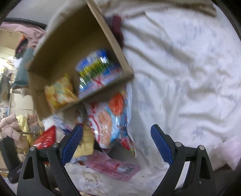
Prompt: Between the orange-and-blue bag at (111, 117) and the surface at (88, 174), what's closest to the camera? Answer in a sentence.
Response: Depth-wise, of the orange-and-blue bag at (111, 117) and the surface at (88, 174), the nearer is the orange-and-blue bag at (111, 117).

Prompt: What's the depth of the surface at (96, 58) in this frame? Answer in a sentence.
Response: From the lens, the surface at (96, 58) is about 15.7 centimetres away.

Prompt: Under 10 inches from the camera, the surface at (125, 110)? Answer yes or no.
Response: Yes.

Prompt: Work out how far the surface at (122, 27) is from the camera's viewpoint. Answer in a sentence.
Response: In camera coordinates, the surface at (122, 27) has a depth of 20.4 centimetres.

